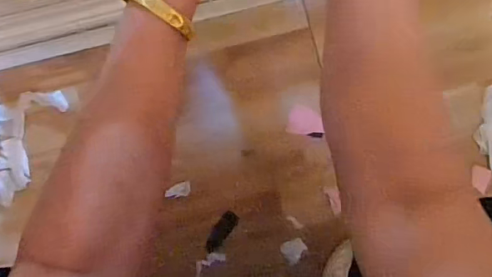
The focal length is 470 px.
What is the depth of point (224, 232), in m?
0.712
